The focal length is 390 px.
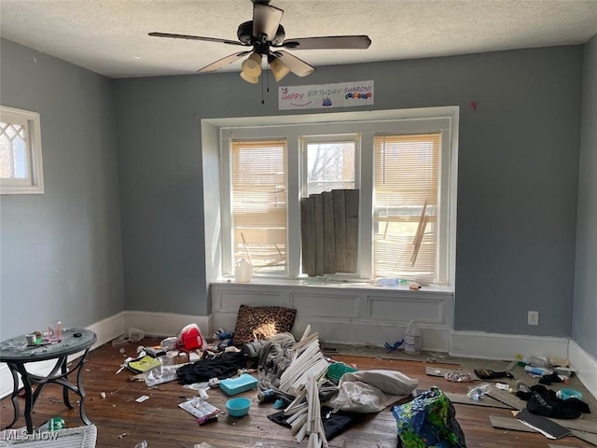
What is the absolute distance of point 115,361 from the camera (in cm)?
357

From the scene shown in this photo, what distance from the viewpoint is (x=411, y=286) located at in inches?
150

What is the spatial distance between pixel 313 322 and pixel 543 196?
235 centimetres

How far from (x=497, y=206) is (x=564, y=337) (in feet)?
4.05

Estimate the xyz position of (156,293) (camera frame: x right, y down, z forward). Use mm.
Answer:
(-1510, 738, 4188)

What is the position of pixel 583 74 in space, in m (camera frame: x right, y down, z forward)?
(2.28, -1.20, 3.15)

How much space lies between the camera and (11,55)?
2.98 metres

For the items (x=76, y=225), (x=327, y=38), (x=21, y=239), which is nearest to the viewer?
(x=327, y=38)

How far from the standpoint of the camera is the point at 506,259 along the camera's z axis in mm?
3422

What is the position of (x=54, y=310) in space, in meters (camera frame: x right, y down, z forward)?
(-2.10, 0.74, 3.39)

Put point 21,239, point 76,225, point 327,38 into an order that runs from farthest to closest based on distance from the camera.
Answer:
point 76,225, point 21,239, point 327,38

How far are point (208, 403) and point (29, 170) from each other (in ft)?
7.65

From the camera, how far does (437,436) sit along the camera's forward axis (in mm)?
2209

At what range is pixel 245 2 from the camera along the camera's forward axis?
7.98 feet

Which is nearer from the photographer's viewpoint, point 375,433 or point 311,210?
point 375,433

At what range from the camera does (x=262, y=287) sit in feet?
13.3

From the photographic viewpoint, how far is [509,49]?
3.28 m

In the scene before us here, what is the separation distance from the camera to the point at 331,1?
2426 millimetres

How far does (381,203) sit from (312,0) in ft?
6.96

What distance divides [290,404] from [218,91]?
9.46 feet

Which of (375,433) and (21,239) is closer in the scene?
(375,433)

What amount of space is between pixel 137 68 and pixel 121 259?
1.96 m

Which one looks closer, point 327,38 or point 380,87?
point 327,38
